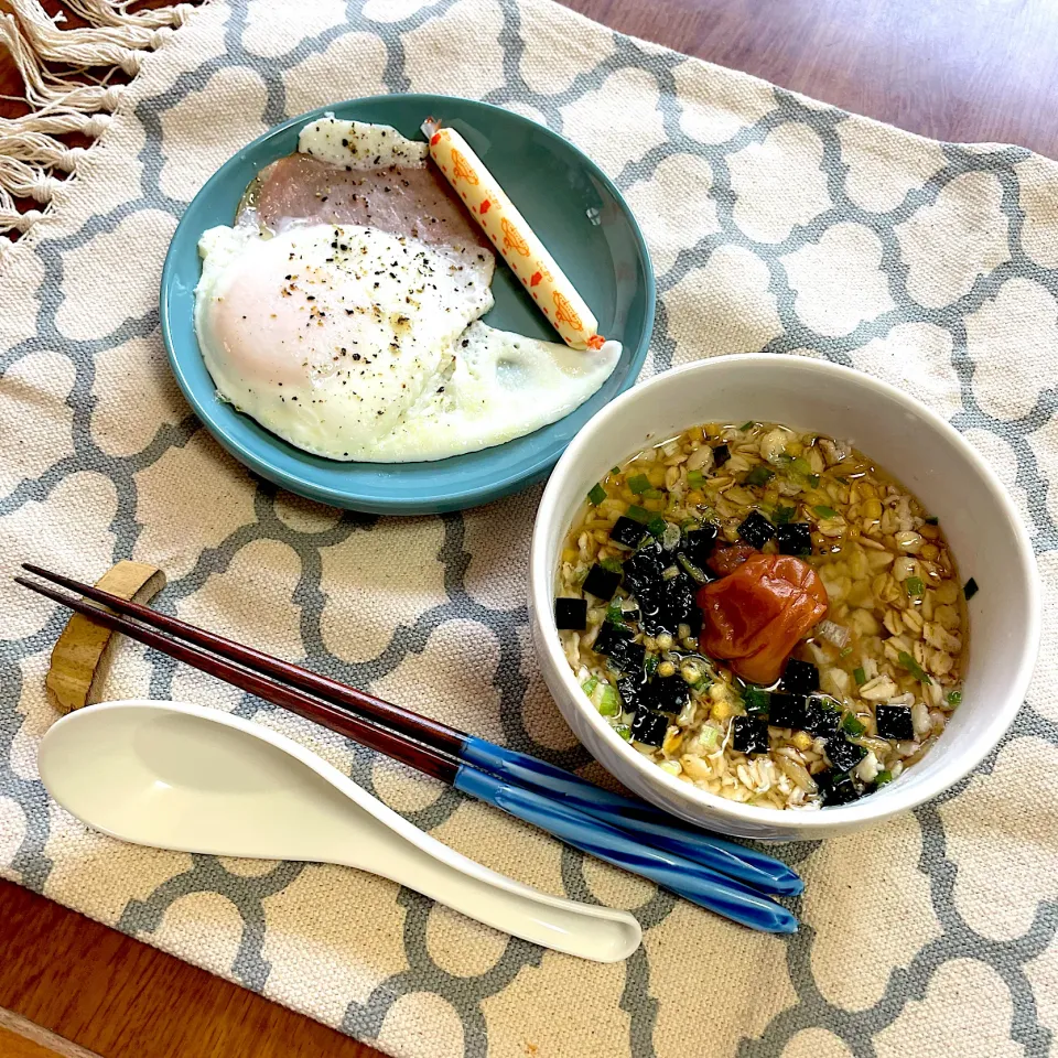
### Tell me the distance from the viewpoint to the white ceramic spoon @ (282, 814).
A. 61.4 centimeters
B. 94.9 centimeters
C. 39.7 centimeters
C. 39.7 centimeters

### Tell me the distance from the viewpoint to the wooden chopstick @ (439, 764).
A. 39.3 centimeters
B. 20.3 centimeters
A. 39.3 centimeters

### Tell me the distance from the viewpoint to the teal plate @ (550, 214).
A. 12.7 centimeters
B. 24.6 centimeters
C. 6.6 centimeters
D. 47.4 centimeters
D. 47.4 centimeters

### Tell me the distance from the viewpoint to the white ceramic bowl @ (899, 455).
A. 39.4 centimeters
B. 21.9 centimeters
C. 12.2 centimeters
A. 39.4 centimeters

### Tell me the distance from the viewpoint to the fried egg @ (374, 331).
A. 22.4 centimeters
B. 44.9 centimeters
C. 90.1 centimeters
B. 44.9 centimeters

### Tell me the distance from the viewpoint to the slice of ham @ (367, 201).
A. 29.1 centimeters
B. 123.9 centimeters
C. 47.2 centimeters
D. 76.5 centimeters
C. 47.2 centimeters

